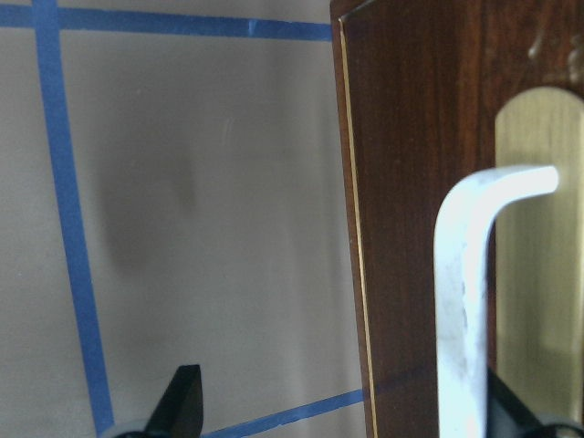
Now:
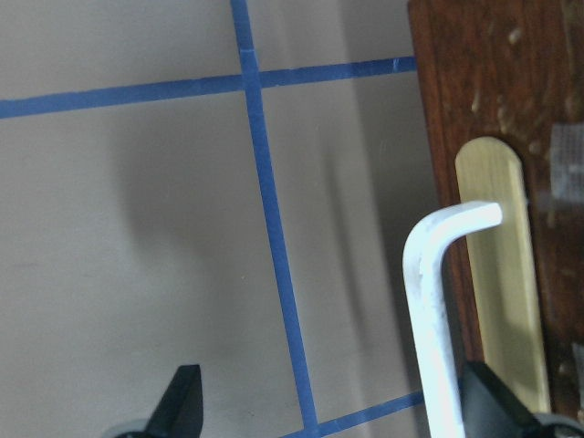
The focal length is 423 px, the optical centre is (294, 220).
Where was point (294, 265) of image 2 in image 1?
[95, 262]
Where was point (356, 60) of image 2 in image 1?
[197, 14]
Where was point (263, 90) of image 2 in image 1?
[63, 32]
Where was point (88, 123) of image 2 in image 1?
out of view
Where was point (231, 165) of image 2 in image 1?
[9, 125]
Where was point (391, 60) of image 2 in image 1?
[243, 21]
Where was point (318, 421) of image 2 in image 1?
out of view
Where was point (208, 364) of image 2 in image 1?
out of view
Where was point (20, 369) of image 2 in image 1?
out of view
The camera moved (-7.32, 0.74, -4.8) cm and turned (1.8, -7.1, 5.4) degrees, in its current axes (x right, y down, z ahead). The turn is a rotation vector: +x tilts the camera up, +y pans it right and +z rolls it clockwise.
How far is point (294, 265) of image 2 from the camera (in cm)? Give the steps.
In image 1: (95, 262)
Lens distortion: small
With the camera's turn undone = (95, 262) rotated by (-1.8, 7.1, -5.4) degrees = (160, 289)
Parallax in x = 160 - 294 = -134 px
Pixels from centre = 160 - 294 = -134 px
Depth = (focal length × move right - pixels from centre × move ahead) / parallax = (423 × (-7.32) - (-134) × (-4.8)) / (-134) = (-3096.36 - 643.2) / (-134) = -3739.56 / (-134) = 27.9 cm
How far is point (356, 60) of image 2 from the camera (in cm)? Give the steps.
In image 1: (197, 14)
Lens distortion: small
With the camera's turn undone = (197, 14) rotated by (-1.8, 7.1, -5.4) degrees = (234, 42)
Parallax in x = 234 - 356 = -122 px
Pixels from centre = 234 - 294 = -60 px
Depth = (focal length × move right - pixels from centre × move ahead) / parallax = (423 × (-7.32) - (-60) × (-4.8)) / (-122) = (-3096.36 - 288) / (-122) = -3384.36 / (-122) = 27.7 cm
